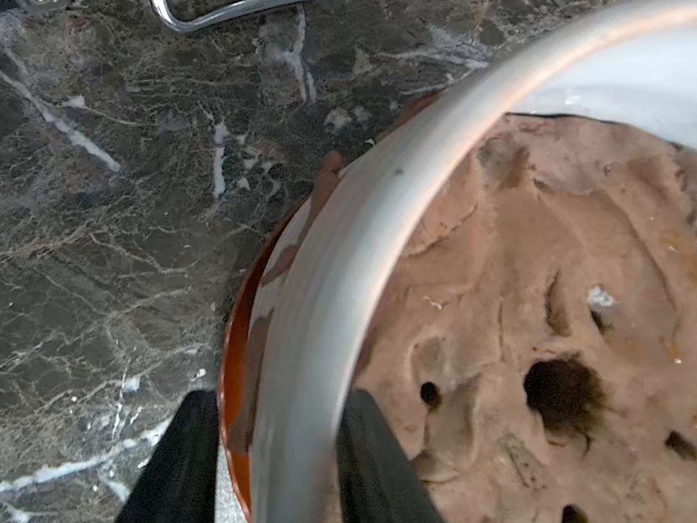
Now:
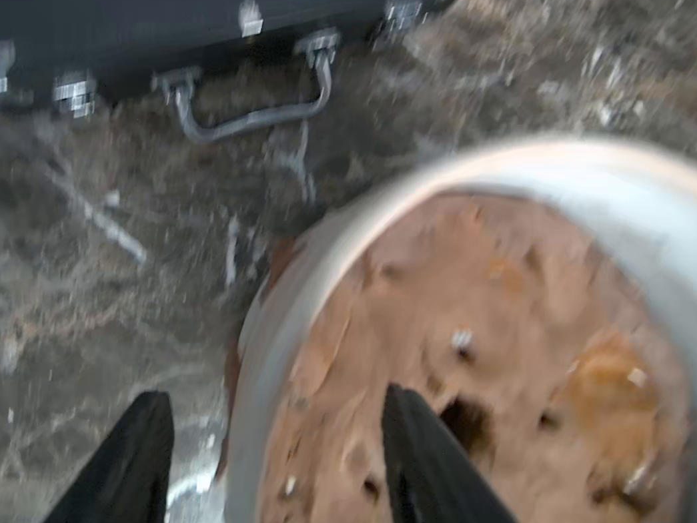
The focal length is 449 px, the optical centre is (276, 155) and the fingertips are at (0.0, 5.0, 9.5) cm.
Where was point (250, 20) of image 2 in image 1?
out of view
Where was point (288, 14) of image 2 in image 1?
out of view
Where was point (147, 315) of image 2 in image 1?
[123, 233]
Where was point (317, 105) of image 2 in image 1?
out of view
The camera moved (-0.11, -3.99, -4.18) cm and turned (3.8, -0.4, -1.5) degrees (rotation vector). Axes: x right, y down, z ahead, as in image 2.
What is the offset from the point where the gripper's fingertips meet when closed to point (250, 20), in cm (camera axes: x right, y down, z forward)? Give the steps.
Same point in image 1: out of view, so can't triangulate
Depth by eye ≈ 25.5 cm
Right of the camera ≈ -1.5 cm
Down from the camera ≈ -7.2 cm
From the fingertips = (right, down, depth) − fingertips = (-1.5, -7.2, 25.5) − (0.0, 5.0, 9.5) = (-1.5, -12.2, 16.0) cm
Between the fingers? no
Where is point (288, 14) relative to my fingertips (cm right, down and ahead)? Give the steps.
Same point in image 1: out of view, so can't triangulate
Depth by eye ≈ 25.9 cm
Right of the camera ≈ 0.7 cm
Down from the camera ≈ -7.6 cm
From the fingertips = (right, down, depth) − fingertips = (0.7, -7.6, 25.9) − (0.0, 5.0, 9.5) = (0.7, -12.6, 16.4) cm
Between the fingers? no
